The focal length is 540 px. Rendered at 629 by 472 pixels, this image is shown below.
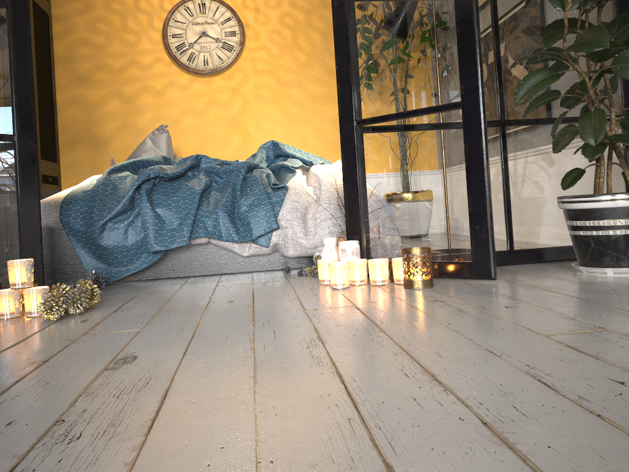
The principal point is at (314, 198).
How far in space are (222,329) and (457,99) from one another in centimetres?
121

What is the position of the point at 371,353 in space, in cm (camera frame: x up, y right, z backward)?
(-32, 12, -114)

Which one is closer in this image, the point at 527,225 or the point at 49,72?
the point at 527,225

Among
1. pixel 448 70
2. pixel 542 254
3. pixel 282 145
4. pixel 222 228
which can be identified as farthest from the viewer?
pixel 282 145

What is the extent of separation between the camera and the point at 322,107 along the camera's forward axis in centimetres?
504

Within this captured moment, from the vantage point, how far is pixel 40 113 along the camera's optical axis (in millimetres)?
4374

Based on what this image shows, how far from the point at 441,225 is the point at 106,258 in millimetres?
1605

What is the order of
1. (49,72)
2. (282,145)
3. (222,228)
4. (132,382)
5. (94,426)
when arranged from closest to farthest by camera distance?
(94,426) → (132,382) → (222,228) → (282,145) → (49,72)

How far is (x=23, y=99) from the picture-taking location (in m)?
2.17

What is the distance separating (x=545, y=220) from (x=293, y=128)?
2.93 metres

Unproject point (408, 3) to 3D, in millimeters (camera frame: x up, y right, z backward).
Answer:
(771, 373, -2152)

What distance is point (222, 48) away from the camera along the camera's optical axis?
490cm

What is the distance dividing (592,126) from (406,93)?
0.68 metres

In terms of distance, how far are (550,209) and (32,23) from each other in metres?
4.04

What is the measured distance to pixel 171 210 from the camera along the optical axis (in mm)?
2649

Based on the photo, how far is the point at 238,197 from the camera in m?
2.70

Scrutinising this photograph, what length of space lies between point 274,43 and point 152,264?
290cm

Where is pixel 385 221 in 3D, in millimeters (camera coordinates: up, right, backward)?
(-94, 293, -2247)

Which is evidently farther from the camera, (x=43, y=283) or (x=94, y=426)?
(x=43, y=283)

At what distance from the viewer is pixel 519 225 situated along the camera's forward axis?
244 cm

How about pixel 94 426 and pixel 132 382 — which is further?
pixel 132 382

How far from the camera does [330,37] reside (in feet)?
16.6

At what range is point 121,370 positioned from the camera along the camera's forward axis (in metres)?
1.13
